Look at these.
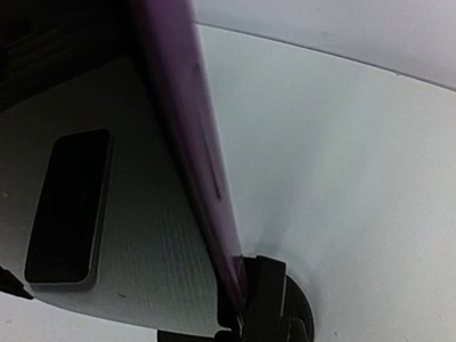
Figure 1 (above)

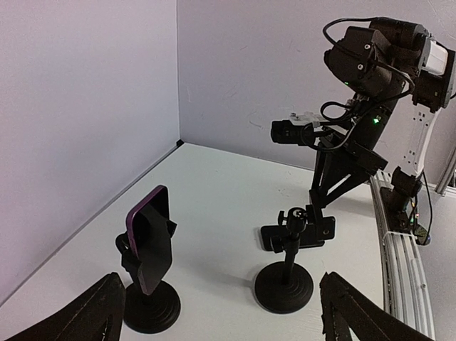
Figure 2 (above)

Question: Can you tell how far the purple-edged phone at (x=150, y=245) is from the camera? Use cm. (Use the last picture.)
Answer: 26.4 centimeters, roughly.

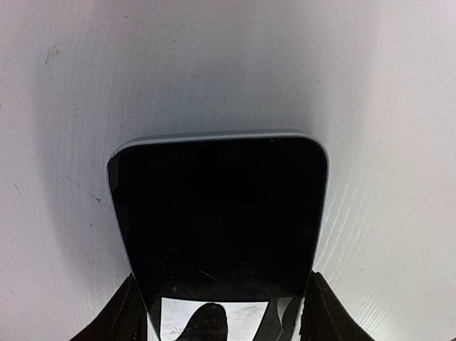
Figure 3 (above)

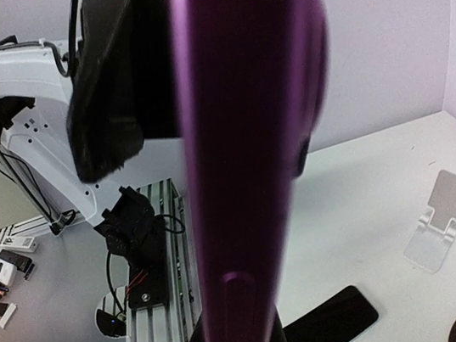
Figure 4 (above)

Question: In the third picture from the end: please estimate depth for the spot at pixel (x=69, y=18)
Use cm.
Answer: The spot at pixel (x=69, y=18) sits about 38.3 centimeters away.

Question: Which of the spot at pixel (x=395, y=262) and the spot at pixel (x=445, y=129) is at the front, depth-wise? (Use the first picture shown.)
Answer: The spot at pixel (x=395, y=262).

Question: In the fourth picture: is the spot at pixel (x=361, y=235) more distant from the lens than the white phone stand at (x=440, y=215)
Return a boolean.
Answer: true

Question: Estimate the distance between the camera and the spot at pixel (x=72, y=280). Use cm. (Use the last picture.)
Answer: 50.4 centimeters or so.

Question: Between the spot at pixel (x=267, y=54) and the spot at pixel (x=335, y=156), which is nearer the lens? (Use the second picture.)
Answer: The nearer one is the spot at pixel (x=335, y=156).

